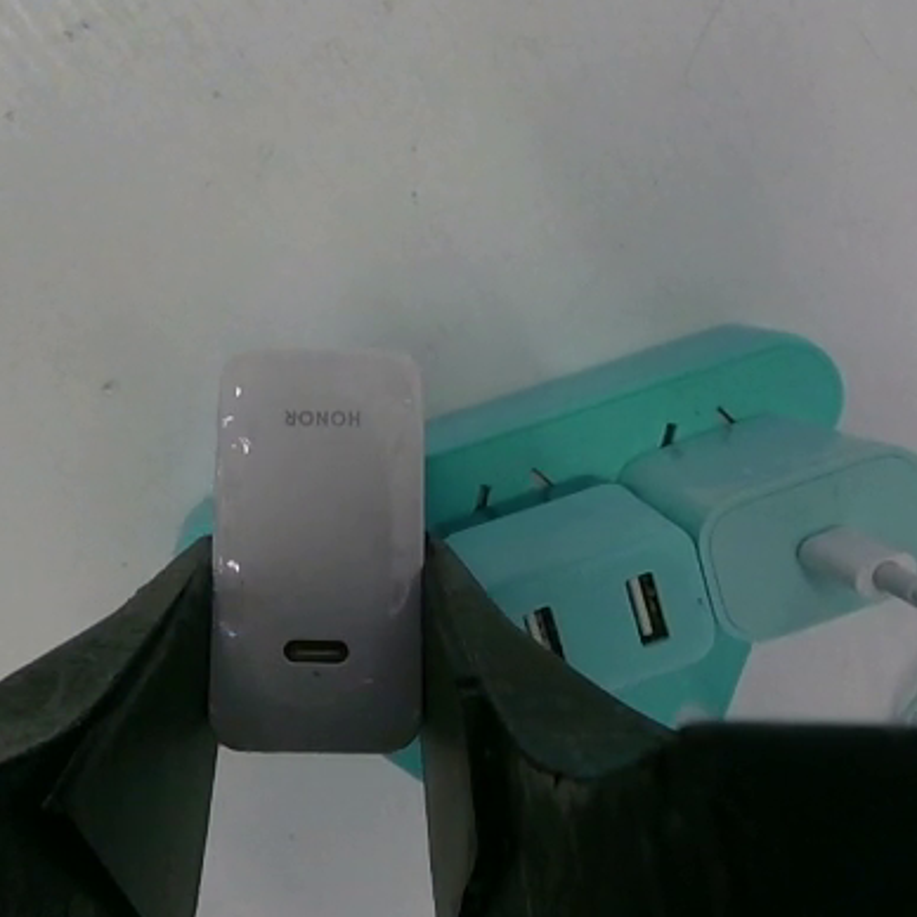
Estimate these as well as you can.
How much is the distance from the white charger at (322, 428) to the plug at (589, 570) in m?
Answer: 0.06 metres
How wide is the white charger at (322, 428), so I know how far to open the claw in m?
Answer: 0.03 metres
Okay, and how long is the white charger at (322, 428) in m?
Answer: 0.05 metres
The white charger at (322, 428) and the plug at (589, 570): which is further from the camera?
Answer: the plug
